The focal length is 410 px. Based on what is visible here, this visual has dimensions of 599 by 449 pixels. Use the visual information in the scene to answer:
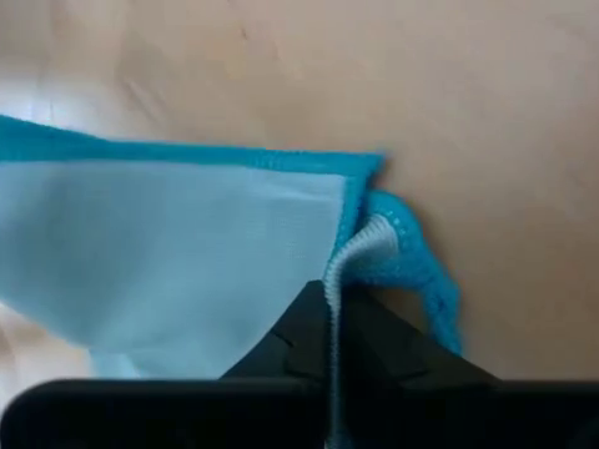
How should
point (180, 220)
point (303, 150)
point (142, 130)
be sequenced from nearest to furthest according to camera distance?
point (303, 150)
point (180, 220)
point (142, 130)

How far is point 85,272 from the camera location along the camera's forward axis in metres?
0.165

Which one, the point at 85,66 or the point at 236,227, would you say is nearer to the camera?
the point at 236,227

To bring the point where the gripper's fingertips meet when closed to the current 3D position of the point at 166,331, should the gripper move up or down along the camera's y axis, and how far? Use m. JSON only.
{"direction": "down", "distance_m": 0.021}

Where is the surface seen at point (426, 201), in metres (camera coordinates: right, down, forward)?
(0.029, -0.005, 0.095)

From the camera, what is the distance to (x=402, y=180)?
0.097 meters

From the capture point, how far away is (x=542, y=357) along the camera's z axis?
0.278 ft

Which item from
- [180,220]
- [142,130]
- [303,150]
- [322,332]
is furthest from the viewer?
[142,130]

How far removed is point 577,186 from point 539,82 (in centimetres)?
2.1

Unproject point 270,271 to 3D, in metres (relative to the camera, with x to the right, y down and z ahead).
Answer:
(-0.009, 0.014, 0.120)

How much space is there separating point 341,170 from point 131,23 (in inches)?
4.26

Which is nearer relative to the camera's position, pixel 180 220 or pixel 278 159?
pixel 278 159

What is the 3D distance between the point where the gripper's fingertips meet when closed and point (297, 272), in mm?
11

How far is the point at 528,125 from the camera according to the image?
0.264ft

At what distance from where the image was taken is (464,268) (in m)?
0.092

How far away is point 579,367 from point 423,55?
0.072 meters

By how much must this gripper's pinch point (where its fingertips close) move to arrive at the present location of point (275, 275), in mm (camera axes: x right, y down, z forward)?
(-15, -5, 10)

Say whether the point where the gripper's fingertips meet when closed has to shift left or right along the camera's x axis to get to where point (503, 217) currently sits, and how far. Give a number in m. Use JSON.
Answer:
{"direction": "right", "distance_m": 0.035}

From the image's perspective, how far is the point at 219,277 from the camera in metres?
0.132

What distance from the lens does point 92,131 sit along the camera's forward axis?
18.0 cm

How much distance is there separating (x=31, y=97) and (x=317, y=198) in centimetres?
19.3

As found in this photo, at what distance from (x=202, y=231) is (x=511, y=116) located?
3.66 inches

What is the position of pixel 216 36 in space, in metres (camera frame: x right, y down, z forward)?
(-0.026, -0.059, 0.127)

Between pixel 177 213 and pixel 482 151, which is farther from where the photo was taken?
pixel 177 213

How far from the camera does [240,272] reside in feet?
0.416

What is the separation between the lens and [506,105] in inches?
3.24
